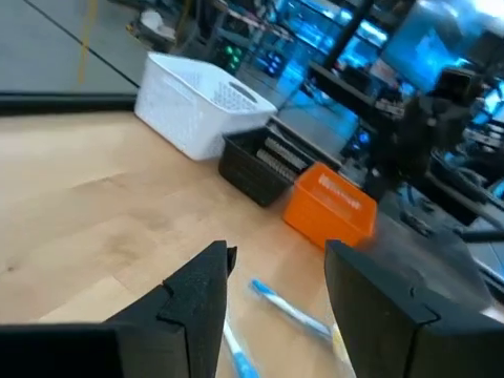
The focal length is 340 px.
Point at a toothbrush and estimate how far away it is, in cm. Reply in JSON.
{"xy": [320, 330], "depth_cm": 30.6}
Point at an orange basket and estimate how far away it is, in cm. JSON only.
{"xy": [330, 211], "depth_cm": 41.0}
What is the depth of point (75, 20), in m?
3.560
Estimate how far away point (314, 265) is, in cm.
40.3
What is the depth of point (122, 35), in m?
4.033
